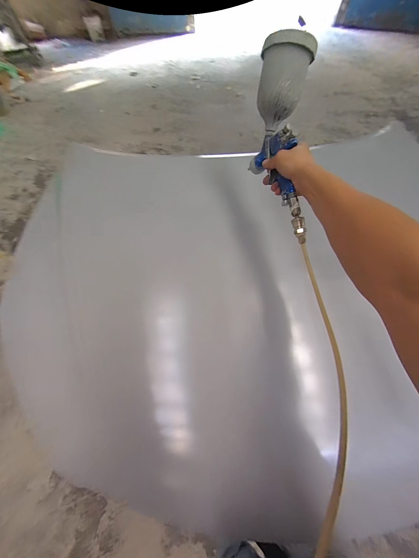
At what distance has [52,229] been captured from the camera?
60.2 cm

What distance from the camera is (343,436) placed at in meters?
0.24

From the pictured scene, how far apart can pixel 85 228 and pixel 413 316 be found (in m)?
0.79

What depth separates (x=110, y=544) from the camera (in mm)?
1006

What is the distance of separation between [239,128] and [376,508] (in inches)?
116.99

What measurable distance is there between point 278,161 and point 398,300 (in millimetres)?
318

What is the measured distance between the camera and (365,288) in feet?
0.84

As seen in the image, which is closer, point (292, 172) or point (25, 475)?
point (292, 172)

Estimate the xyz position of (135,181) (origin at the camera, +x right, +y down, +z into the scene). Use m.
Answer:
(-0.288, -0.379, 0.782)

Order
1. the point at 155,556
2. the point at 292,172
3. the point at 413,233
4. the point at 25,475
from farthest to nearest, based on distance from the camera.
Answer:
the point at 25,475
the point at 155,556
the point at 292,172
the point at 413,233

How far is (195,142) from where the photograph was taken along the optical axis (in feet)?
7.77

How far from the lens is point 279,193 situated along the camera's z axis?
0.42 meters

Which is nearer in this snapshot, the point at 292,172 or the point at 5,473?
the point at 292,172

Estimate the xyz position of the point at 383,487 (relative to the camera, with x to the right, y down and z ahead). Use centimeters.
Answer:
(39.3, 47.0, 45.2)

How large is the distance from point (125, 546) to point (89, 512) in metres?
0.24

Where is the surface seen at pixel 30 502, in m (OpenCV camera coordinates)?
(-0.932, 1.163, 1.043)

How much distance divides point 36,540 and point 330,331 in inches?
68.05

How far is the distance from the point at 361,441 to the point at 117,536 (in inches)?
52.57

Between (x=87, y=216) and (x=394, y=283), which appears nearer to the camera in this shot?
(x=394, y=283)

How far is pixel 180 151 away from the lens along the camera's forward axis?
91.08 inches

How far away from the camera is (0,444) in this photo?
1.18 m

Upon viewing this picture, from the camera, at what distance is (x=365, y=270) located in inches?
9.97

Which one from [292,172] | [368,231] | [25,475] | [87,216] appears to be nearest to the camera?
[368,231]
